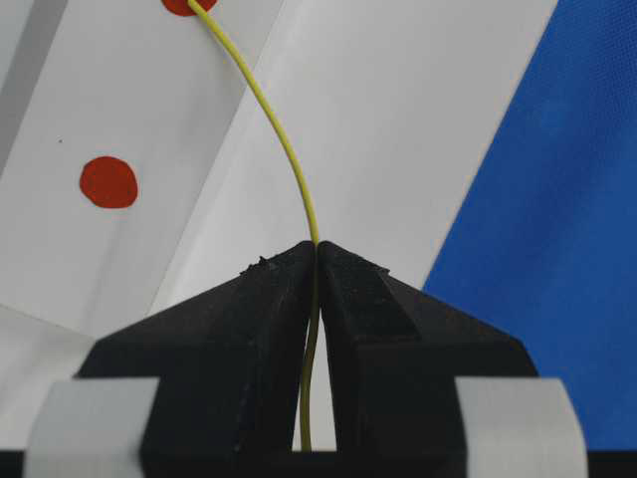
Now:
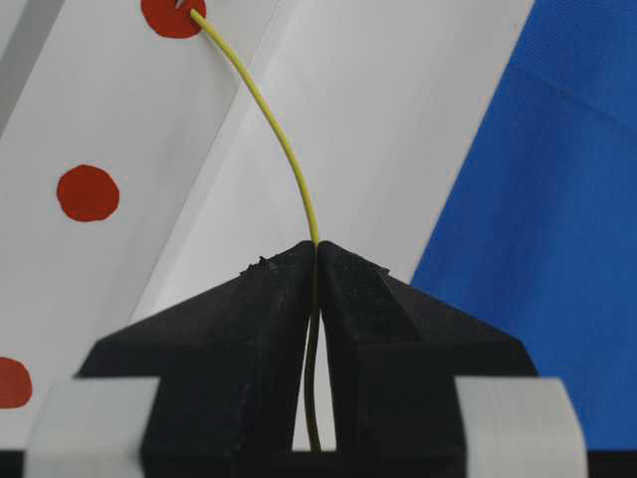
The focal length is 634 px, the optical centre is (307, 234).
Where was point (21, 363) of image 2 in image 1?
[126, 164]
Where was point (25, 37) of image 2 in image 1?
out of view
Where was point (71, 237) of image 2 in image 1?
[171, 33]
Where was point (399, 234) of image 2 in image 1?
[491, 58]
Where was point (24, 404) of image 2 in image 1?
[129, 205]
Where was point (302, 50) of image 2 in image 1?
out of view
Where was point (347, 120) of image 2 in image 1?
out of view
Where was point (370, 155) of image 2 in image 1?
out of view
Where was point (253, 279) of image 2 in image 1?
on the gripper
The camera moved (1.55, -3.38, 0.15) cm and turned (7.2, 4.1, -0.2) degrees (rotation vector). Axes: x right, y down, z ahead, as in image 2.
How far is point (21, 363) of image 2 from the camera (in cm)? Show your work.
In image 1: (126, 164)
Lens distortion: small
Corrected for the turn = (126, 164) rotated by (-7.2, -4.1, 0.2) degrees = (77, 243)
Parallax in y = 243 − 363 = -120 px
Pixels from centre = 243 − 234 = 9 px
Depth = (focal length × move down − pixels from centre × move ahead) / parallax = (634 × (-3.38) − 9 × 0.15) / (-120) = (-2142.92 − 1.35) / (-120) = -2144.27 / (-120) = 17.9 cm
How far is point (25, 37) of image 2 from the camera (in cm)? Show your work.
In image 1: out of view, so can't triangulate
Estimated depth ≈ 16.8 cm
